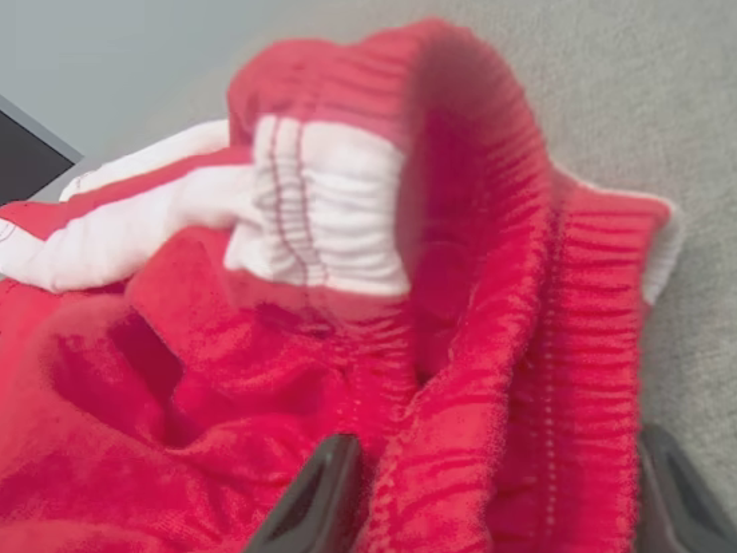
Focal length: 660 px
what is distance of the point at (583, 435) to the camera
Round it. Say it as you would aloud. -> nine centimetres
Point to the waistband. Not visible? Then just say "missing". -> (574, 363)
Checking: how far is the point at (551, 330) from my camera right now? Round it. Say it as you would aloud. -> ten centimetres
